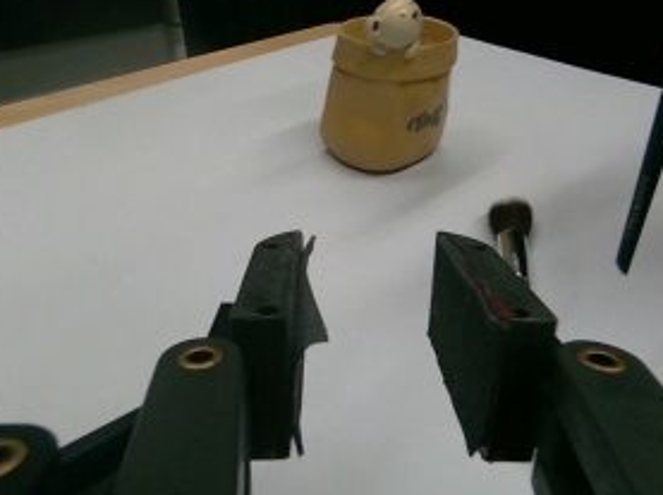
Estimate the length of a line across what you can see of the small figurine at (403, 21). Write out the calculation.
Physical size ≈ 2.7 cm
Edges: (372, 17), (422, 24)
Size in pixels = √((422 - 372)² + (24 - 17)²) = 50 px
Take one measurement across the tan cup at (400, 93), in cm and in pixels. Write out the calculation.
Physical size ≈ 7.4 cm
Edges: (328, 81), (446, 102)
Size in pixels = √((446 - 328)² + (102 - 81)²) = 120 px
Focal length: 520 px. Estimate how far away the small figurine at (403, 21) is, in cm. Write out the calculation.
Distance from the camera = focal length · physical size / size in pixels = 520 · 2.7 / 50 = 28.1 cm
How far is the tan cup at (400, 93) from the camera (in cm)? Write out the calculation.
Distance from the camera = focal length · physical size / size in pixels = 520 · 7.4 / 120 = 32.1 cm
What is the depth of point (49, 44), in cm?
153.4
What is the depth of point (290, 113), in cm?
41.0
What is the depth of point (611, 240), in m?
0.28
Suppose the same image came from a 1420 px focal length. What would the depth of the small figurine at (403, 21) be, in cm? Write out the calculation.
Distance from the camera = focal length · physical size / size in pixels = 1420 · 2.7 / 50 = 76.7 cm
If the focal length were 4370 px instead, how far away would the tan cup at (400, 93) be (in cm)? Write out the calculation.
Distance from the camera = focal length · physical size / size in pixels = 4370 · 7.4 / 120 = 269.5 cm
